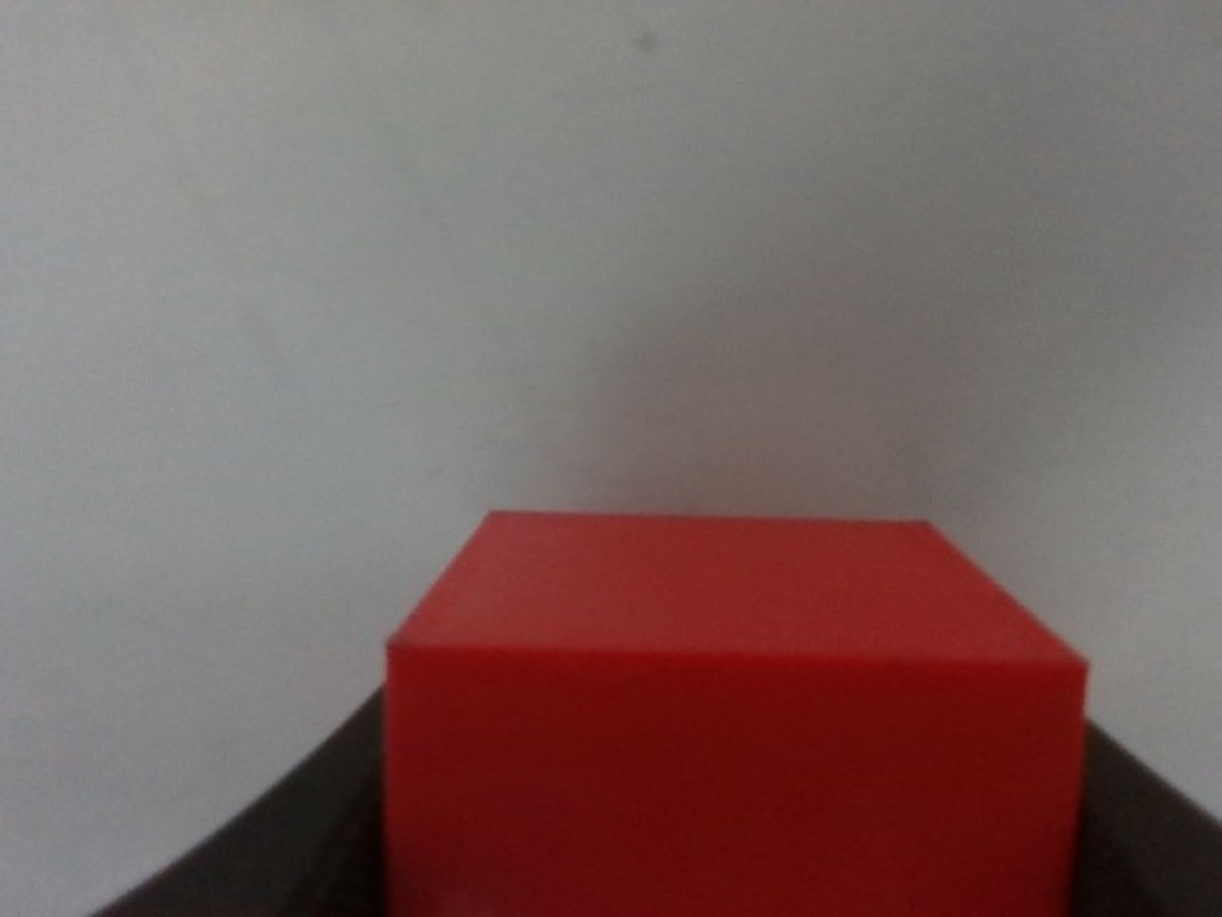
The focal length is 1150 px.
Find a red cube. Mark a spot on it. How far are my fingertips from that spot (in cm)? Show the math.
Where the fingertips would meet: at (703, 762), depth: about 11.9 cm
Red cube: at (734, 727), depth: about 9.1 cm
Forward = object depth - fingertip depth = 9.1 - 11.9 = -2.8 cm
Right of the fingertips: about 0.1 cm
Down from the fingertips: about -1.0 cm
Distance = sqrt(forward^2 + right^2 + down^2) = sqrt((-2.8)^2 + 0.1^2 + (-1.0)^2) = 3.0 cm
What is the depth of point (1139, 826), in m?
0.085
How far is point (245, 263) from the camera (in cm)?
14.5
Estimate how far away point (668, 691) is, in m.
0.091
